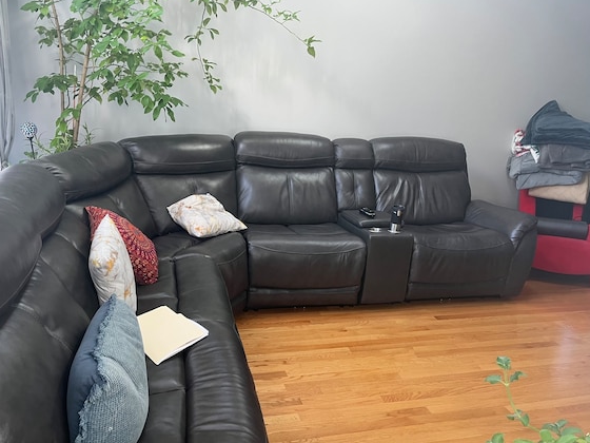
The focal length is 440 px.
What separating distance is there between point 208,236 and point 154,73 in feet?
4.33

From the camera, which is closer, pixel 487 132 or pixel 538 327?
pixel 538 327

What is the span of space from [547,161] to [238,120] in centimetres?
249

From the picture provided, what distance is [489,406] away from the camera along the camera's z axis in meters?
2.07

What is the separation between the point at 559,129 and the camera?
3569mm

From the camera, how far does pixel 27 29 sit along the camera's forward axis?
2.78 meters

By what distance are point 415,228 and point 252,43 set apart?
5.92 ft

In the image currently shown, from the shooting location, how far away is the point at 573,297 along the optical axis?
3300mm

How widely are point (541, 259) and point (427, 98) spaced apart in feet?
5.14

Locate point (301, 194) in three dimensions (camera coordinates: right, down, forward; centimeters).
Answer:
(5, -20, 319)

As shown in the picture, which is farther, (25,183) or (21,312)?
(25,183)

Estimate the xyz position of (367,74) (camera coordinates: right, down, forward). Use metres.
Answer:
(0.57, -1.17, 3.52)

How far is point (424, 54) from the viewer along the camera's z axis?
3593 millimetres

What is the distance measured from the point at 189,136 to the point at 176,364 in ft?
6.12

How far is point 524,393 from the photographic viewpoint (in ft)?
7.17

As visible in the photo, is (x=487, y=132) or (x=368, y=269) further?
(x=487, y=132)

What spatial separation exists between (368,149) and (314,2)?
3.77 ft

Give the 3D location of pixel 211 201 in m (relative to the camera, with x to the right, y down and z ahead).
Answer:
(-0.55, -0.13, 2.86)

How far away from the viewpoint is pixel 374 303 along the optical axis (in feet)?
9.56

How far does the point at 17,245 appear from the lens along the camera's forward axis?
3.84 ft

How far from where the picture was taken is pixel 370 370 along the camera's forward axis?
7.45ft

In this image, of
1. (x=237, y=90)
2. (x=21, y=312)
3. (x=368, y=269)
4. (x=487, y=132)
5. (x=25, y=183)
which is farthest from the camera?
(x=487, y=132)

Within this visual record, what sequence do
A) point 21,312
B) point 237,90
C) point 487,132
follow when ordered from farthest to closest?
point 487,132
point 237,90
point 21,312
